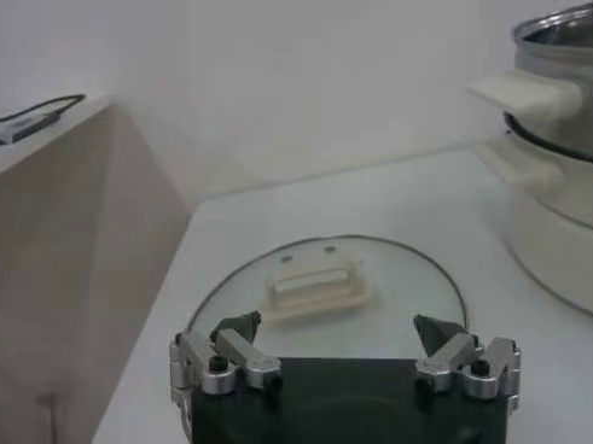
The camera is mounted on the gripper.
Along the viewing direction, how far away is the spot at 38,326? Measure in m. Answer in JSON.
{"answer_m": 0.879}

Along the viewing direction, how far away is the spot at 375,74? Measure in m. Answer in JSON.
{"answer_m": 0.606}

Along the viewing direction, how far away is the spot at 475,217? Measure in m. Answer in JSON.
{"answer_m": 0.486}

